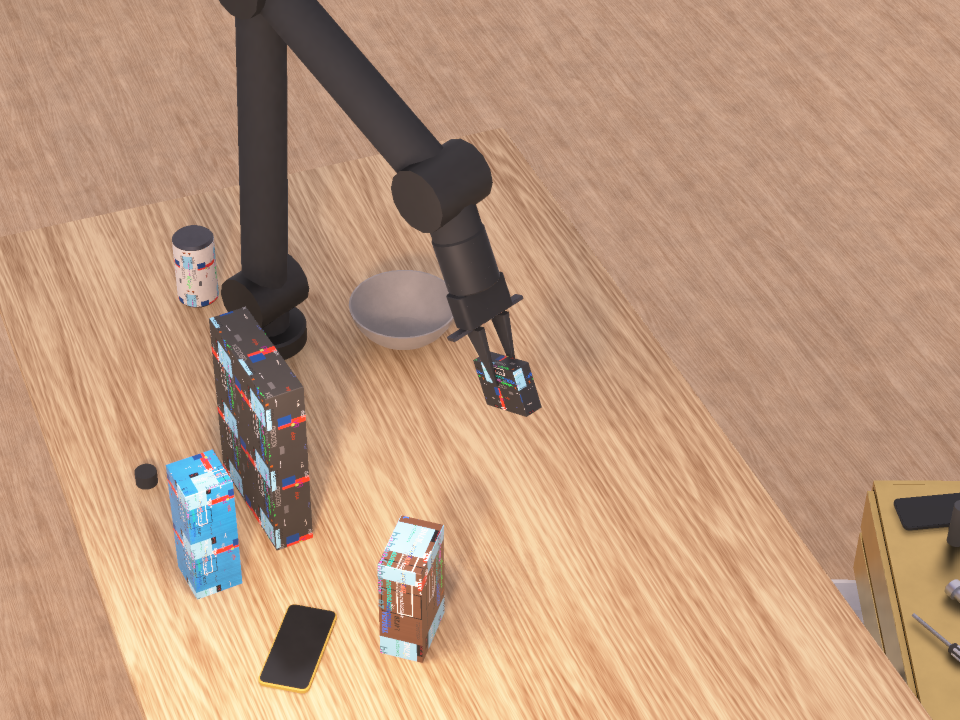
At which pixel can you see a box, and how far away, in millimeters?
(510,386), 2820 millimeters

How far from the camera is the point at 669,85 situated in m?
5.520

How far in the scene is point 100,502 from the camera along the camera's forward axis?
2944 millimetres

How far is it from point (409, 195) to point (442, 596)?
21.27 inches

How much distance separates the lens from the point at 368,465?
9.868 feet

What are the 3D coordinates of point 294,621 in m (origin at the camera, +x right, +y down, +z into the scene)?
(-0.251, 0.353, 2.761)

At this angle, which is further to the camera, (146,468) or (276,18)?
(146,468)

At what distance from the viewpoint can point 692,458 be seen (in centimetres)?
302.6

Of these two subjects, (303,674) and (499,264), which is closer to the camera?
(303,674)

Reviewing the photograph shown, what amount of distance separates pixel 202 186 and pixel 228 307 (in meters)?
2.039

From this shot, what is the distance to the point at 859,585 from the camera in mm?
3651

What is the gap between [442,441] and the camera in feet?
10.003

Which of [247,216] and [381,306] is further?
[381,306]

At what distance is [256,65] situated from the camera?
111.52 inches

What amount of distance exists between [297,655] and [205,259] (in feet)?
2.543

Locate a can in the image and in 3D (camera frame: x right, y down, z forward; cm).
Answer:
(195, 266), at (-44.9, -14.8, 322.6)

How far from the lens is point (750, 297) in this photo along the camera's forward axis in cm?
482.4

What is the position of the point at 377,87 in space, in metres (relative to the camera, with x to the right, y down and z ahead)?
(-0.136, -0.362, 2.714)

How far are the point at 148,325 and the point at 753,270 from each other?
2040 millimetres
